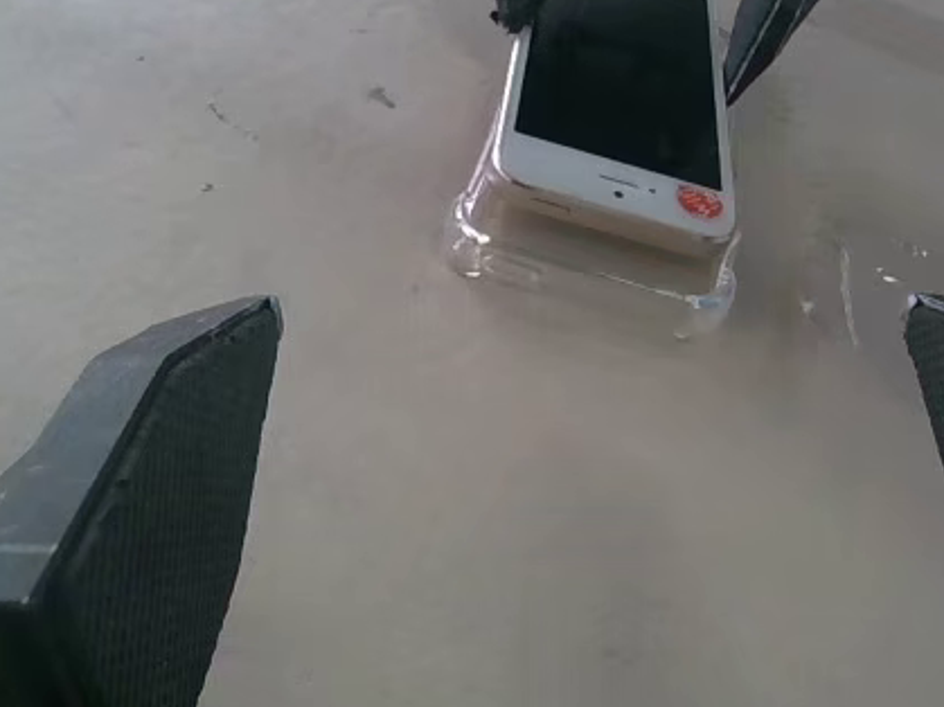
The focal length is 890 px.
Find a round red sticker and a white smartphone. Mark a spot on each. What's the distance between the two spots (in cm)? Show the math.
Round red sticker: at (699, 203), depth ≈ 19.3 cm
White smartphone: at (609, 142), depth ≈ 20.0 cm
Difference across the image ≈ 2.4 cm
Depth difference = 20.0 - 19.3 = 0.7 cm
Straight-line distance = √(difference across the image² + depth difference²) = √(2.4² + 0.7²) = 2.5 cm
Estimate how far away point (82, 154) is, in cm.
18.4
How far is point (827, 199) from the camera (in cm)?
22.6
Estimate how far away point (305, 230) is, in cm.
18.2
